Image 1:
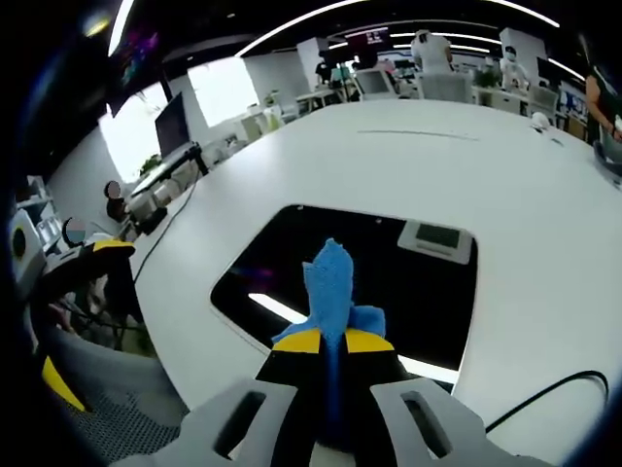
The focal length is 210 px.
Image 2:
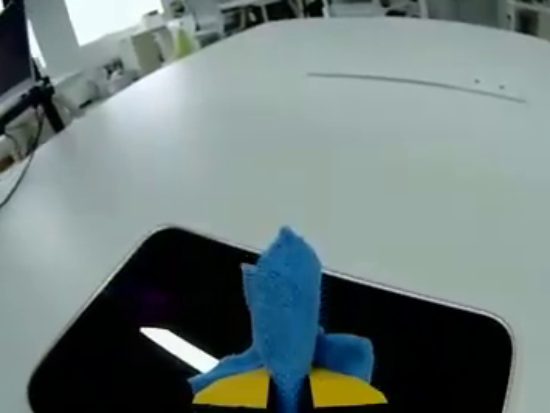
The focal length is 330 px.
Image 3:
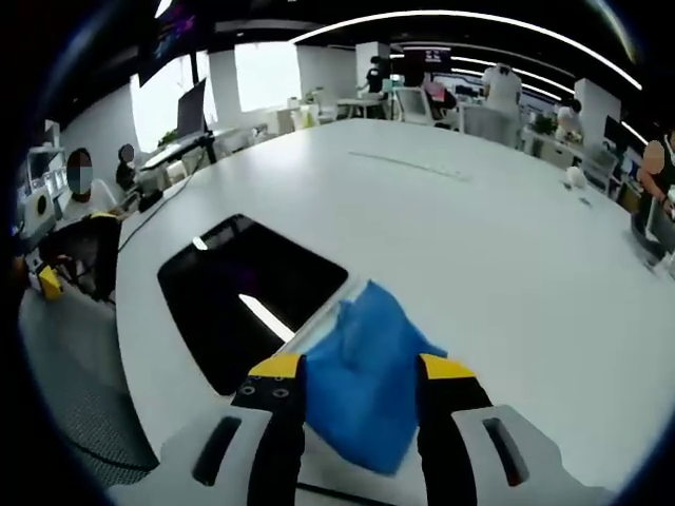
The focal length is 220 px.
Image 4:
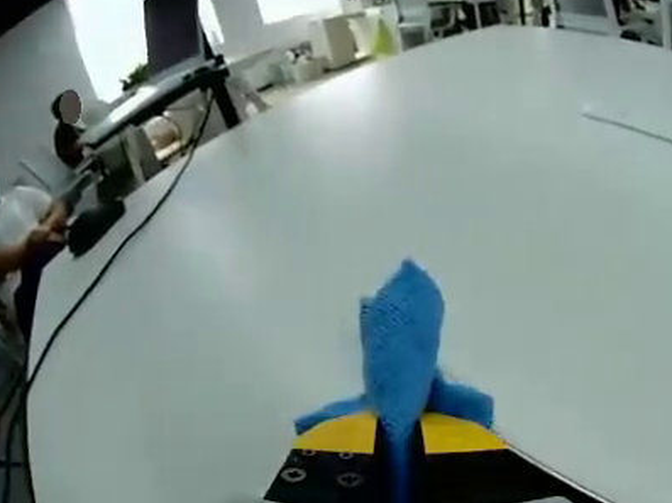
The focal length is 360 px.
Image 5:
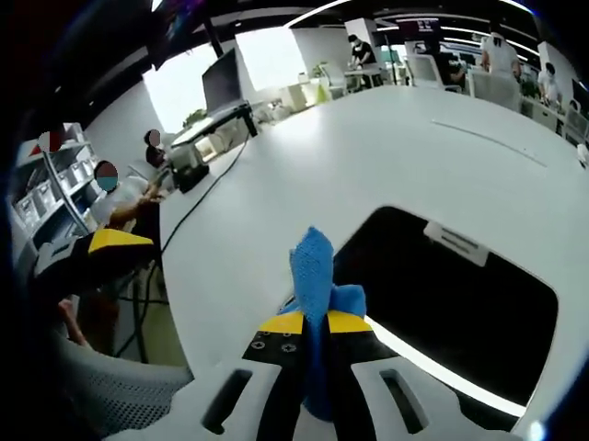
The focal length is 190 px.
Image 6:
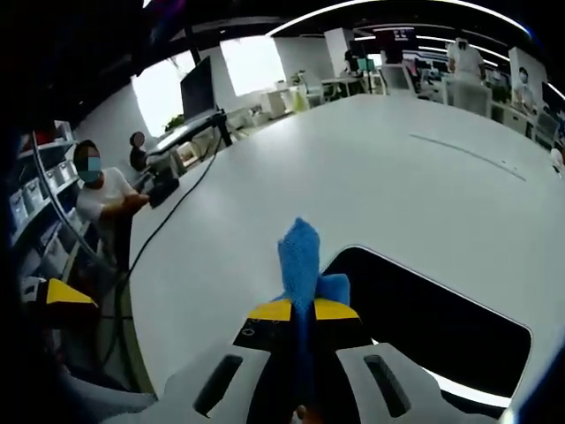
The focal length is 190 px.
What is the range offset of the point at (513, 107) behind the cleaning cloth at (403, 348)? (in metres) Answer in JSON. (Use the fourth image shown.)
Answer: {"answer_m": 0.214}
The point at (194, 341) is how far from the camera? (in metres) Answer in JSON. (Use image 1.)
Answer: {"answer_m": 0.153}
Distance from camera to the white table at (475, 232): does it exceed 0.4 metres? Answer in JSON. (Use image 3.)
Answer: {"answer": false}
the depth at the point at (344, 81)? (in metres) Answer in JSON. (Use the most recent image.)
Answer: {"answer_m": 2.802}
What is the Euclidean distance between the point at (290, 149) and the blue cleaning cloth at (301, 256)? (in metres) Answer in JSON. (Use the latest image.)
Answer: {"answer_m": 0.307}
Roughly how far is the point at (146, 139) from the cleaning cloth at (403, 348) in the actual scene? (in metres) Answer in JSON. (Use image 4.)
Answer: {"answer_m": 2.365}
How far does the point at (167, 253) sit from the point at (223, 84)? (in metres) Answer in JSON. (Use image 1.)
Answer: {"answer_m": 5.322}
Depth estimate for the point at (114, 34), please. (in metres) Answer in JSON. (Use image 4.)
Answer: {"answer_m": 2.931}
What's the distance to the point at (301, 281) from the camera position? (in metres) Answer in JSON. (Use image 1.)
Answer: {"answer_m": 0.173}
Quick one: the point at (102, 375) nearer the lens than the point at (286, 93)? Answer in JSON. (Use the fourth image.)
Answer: {"answer": true}
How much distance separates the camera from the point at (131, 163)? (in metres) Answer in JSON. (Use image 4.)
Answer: {"answer_m": 1.684}
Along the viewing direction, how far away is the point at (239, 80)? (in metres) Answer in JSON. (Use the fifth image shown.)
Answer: {"answer_m": 0.506}
